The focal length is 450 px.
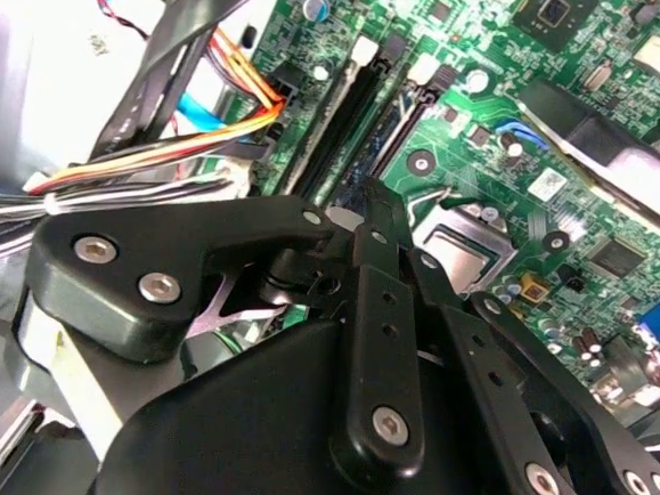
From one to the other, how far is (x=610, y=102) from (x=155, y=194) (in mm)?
171

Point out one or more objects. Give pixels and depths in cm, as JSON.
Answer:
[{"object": "ram", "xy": [379, 146], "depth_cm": 18.4}]

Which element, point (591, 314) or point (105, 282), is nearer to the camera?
point (105, 282)

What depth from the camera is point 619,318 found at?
0.226 meters

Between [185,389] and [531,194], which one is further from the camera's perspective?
[531,194]

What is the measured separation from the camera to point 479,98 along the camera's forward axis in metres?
0.172

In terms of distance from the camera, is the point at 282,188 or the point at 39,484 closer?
the point at 282,188

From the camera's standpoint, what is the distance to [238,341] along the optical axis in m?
0.245

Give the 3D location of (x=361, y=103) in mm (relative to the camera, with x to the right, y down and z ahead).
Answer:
(12, -56, 172)

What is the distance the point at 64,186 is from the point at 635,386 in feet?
0.848

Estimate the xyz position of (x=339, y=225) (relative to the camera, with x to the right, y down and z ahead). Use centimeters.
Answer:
(0.3, -0.7, 13.5)

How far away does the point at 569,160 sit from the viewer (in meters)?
0.125

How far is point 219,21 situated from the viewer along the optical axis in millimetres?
104

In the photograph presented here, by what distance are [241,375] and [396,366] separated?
0.085ft

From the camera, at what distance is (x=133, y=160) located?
14.2cm

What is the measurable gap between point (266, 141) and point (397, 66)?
5.6cm

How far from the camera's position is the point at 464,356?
0.294 feet

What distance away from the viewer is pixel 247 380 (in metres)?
0.071
